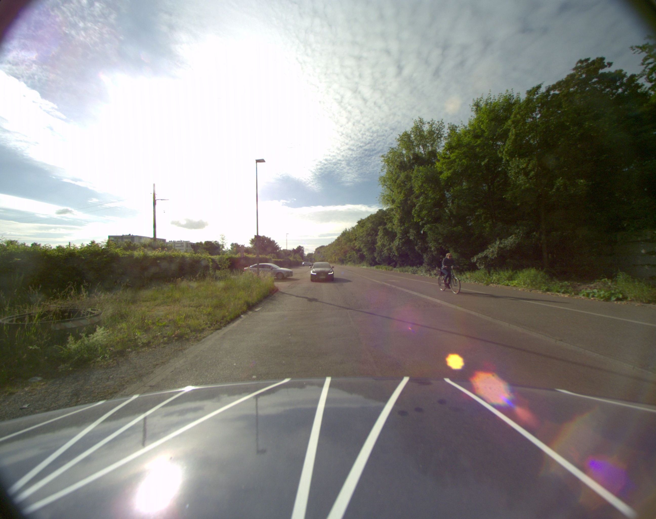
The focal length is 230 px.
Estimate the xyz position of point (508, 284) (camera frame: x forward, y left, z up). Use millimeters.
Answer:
(9381, -7295, -902)

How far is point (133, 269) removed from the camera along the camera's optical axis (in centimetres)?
1137

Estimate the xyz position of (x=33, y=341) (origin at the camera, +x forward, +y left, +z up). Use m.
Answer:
(3.50, 4.49, -1.20)

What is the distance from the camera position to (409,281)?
11.9 metres

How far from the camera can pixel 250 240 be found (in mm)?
71024

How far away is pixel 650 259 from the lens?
419 inches

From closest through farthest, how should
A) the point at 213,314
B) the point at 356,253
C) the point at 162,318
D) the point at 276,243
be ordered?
1. the point at 162,318
2. the point at 213,314
3. the point at 356,253
4. the point at 276,243

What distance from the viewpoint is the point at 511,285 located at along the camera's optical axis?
9003 millimetres

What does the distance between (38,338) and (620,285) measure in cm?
1348

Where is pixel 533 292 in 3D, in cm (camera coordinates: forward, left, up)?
(733, -651, -95)

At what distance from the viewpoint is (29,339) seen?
3.51 m

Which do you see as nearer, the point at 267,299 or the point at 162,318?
the point at 162,318

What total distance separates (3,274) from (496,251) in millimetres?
20107

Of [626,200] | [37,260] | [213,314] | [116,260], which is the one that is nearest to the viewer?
[213,314]

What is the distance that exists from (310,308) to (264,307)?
71.6 inches

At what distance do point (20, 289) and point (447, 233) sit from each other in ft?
64.2

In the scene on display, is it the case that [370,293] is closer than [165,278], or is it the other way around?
[370,293]

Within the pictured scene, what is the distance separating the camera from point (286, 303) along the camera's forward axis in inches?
367

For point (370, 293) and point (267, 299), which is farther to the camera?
point (267, 299)

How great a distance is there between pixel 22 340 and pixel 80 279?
24.4 feet

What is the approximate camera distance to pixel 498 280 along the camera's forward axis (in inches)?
418

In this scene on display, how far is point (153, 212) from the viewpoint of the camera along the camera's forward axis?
63.1ft

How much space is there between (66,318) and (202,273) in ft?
46.1
